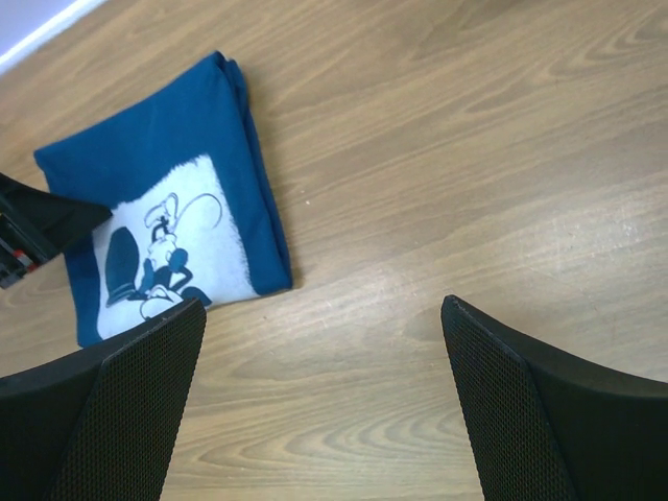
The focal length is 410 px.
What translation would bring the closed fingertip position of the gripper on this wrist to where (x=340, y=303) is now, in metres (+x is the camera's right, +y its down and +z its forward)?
(0.009, 0.020, 0.171)

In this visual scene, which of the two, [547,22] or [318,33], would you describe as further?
[318,33]

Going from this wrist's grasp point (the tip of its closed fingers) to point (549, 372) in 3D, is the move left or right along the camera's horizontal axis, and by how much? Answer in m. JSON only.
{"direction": "right", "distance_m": 0.048}

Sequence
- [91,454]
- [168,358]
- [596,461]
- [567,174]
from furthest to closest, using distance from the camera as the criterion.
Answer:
[567,174]
[168,358]
[91,454]
[596,461]

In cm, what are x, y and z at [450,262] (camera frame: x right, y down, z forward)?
(8.0, 0.7, 29.0)

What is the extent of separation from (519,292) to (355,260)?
0.390ft

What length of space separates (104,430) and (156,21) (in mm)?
478

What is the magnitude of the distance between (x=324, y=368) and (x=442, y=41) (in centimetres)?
26.7

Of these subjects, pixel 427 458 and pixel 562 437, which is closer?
pixel 562 437

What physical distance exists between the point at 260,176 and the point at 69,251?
229 mm

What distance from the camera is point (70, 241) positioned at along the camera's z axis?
354 millimetres

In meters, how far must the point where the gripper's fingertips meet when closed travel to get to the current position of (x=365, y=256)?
0.17

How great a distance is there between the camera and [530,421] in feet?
0.27

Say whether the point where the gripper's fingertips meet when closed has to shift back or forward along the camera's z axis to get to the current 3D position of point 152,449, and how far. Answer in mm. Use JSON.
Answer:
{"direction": "back", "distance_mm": 41}

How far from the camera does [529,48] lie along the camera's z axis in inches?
11.11

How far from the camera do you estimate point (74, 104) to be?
48.2cm

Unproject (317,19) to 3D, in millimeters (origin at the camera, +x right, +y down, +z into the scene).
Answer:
(-17, -204, 355)

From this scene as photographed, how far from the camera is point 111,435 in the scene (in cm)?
8.9

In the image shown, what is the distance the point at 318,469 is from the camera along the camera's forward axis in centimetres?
31.4

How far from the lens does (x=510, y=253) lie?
27.5cm

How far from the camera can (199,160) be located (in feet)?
1.14

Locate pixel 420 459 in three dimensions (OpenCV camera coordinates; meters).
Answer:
(0.058, 0.145, 0.285)

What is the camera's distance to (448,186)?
0.970ft

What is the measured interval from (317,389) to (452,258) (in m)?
0.14

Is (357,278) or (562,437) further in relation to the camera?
(357,278)

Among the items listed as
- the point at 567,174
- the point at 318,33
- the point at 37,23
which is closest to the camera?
the point at 567,174

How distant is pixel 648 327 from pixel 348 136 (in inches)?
9.53
